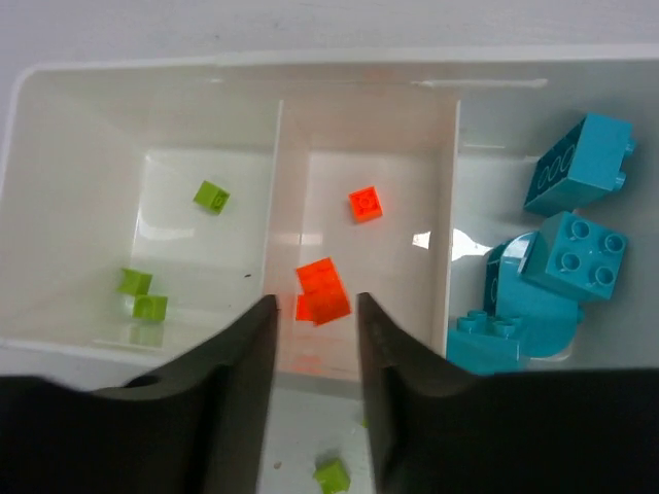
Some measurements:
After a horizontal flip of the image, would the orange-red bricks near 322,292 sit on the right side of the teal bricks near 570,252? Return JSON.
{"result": "yes"}
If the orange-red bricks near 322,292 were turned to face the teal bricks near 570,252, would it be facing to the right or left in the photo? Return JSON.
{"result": "right"}
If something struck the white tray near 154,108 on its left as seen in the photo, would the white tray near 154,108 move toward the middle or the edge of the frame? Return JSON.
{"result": "the middle"}
